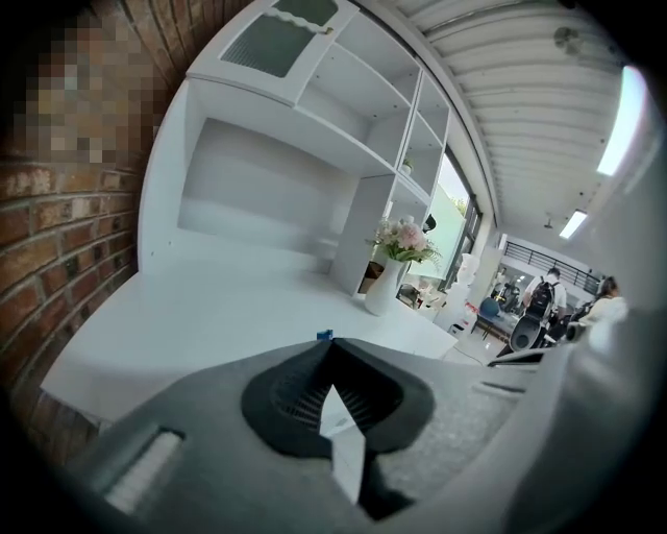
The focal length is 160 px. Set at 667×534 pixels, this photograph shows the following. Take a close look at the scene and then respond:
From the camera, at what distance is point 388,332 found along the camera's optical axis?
435 millimetres

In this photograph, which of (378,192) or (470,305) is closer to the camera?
(378,192)

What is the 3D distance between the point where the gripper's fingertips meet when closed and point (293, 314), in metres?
0.301

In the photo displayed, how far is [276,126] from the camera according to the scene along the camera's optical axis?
404mm

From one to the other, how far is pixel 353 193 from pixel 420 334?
2.487 feet

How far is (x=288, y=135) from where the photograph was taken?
45.0cm

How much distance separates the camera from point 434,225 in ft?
5.871

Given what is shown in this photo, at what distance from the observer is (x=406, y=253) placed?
1.553 ft

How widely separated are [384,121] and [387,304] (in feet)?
2.618

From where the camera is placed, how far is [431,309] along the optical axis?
208.9 cm

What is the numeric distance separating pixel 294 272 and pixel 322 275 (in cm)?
14.9

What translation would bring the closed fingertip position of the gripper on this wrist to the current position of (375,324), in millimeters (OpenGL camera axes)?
(127, -139, -348)

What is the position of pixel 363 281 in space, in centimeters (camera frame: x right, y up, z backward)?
(12.6, -7.4, -62.6)

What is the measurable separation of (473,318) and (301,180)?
11.569ft

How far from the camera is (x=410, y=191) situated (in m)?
0.587

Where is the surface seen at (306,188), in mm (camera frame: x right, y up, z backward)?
(-120, 358, -709)

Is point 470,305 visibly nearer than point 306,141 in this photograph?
No

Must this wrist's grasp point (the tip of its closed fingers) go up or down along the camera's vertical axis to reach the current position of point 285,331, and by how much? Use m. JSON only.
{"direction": "down", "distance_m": 0.093}

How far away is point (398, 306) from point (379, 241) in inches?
13.21

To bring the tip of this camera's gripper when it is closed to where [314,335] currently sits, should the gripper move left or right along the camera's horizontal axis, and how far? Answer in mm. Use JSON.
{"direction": "left", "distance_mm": 47}

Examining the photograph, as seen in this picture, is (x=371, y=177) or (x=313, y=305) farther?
(x=371, y=177)

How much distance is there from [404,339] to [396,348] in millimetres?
72

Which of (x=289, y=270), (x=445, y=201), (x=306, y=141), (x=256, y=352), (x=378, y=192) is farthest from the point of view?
(x=445, y=201)

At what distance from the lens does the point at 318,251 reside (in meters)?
0.858

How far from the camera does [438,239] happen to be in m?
2.124

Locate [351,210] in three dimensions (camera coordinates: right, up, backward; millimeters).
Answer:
(93, 249, -717)

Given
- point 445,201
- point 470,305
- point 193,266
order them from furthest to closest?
point 470,305, point 445,201, point 193,266
